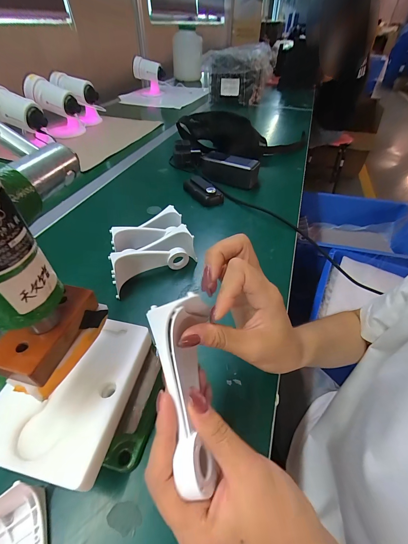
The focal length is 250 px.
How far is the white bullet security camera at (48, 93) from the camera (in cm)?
78.6
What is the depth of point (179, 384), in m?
0.150
